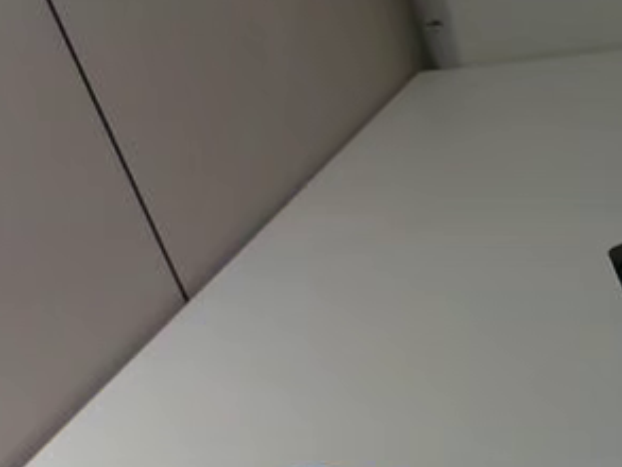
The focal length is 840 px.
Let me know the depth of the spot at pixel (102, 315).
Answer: Approximately 60.1 centimetres
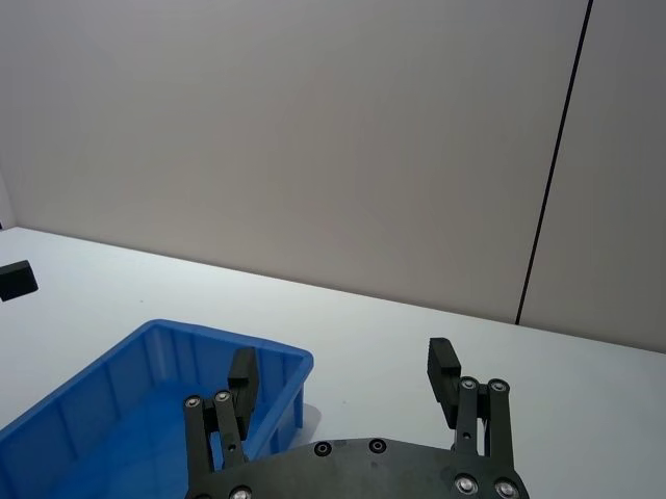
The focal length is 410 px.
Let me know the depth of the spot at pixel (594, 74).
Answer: Approximately 42.7 centimetres
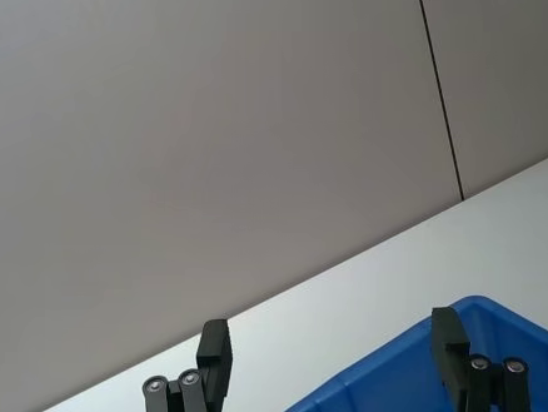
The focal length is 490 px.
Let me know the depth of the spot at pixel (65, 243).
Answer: Approximately 51.5 centimetres
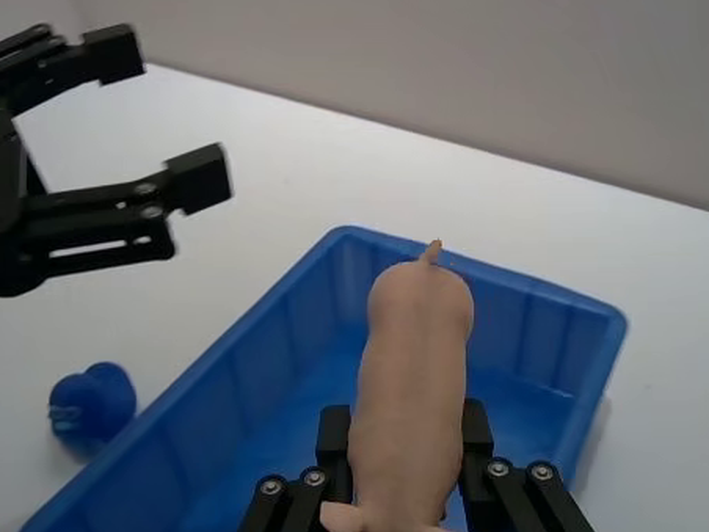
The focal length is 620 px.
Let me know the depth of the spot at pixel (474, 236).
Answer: Approximately 49.0 centimetres
